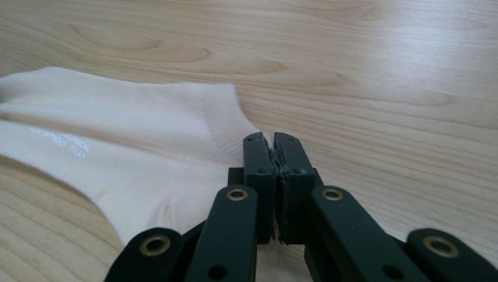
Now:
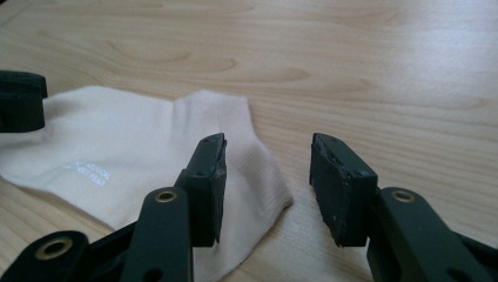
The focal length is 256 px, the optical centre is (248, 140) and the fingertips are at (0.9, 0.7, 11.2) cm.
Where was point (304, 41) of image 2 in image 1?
[281, 33]
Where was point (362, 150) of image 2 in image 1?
[336, 146]
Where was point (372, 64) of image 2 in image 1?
[348, 58]
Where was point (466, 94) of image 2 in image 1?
[436, 91]
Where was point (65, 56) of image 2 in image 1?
[20, 40]
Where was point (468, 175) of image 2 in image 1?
[436, 171]
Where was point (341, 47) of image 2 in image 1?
[317, 40]
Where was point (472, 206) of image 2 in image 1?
[439, 200]
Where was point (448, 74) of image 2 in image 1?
[419, 71]
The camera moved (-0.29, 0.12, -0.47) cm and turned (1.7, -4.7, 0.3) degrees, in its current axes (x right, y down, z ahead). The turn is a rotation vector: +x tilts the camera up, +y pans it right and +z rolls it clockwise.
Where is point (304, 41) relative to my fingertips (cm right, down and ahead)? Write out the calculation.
In image 1: (281, 33)
Lens distortion: small
With the camera's turn undone = (281, 33) rotated by (-1.7, 4.7, -0.3) degrees = (302, 40)
Disparity in x = 302 - 304 = -2 px, too small to triangulate
Depth by eye ≈ 16.8 cm
Right of the camera = (x - centre x) * depth / focal length = (304 - 248) * 16.8 / 256 = 3.7 cm
Down from the camera = (y - centre y) * depth / focal length = (41 - 140) * 16.8 / 256 = -6.5 cm
Offset = (right, down, depth) - fingertips = (3.7, -6.5, 16.8) - (0.9, 0.7, 11.2) = (2.8, -7.2, 5.6) cm
Between the fingers? no
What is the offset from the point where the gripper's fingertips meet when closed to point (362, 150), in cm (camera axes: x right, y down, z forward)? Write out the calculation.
In image 1: (336, 146)
Lens distortion: small
With the camera's turn undone = (336, 146) rotated by (-1.7, 4.7, -0.3) degrees = (360, 153)
Disparity in y = 153 - 150 = 3 px, too small to triangulate
Depth by eye ≈ 11.7 cm
Right of the camera = (x - centre x) * depth / focal length = (362 - 248) * 11.7 / 256 = 5.2 cm
Down from the camera = (y - centre y) * depth / focal length = (150 - 140) * 11.7 / 256 = 0.5 cm
Offset = (right, down, depth) - fingertips = (5.2, 0.5, 11.7) - (0.9, 0.7, 11.2) = (4.3, -0.2, 0.5) cm
Between the fingers? maybe
